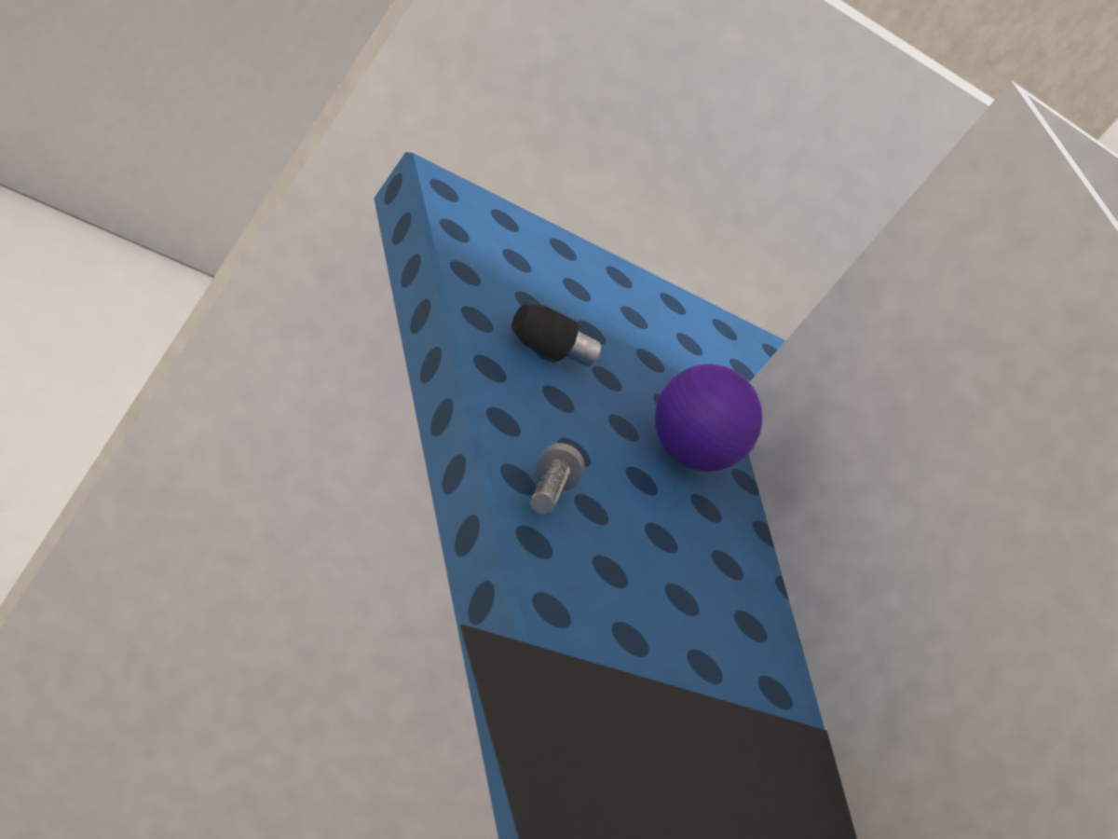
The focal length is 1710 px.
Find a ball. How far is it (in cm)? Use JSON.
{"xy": [708, 417], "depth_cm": 61.6}
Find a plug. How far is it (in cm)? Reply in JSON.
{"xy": [554, 335], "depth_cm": 62.8}
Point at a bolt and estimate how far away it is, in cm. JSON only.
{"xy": [556, 475], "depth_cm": 55.2}
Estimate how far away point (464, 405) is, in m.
0.579
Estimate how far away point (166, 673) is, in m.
0.963
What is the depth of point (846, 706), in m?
0.555
